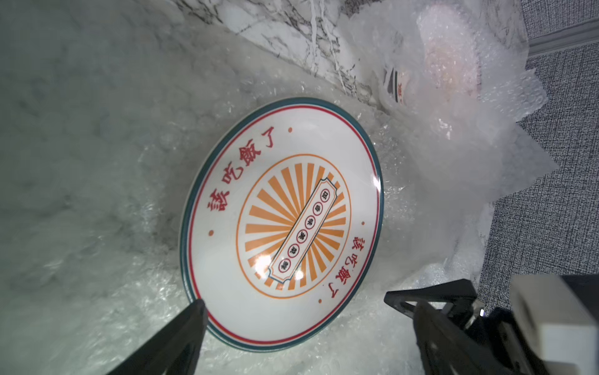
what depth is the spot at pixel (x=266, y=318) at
Its depth is about 15.9 cm.
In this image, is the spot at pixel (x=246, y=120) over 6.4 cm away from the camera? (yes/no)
Yes
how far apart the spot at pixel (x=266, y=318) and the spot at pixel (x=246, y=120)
It's about 13.5 cm.
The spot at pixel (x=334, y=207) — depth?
Estimated at 19.1 cm.
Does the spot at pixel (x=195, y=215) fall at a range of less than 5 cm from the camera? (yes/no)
No
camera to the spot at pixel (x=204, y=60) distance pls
It's roughly 12.0 cm from the lens.
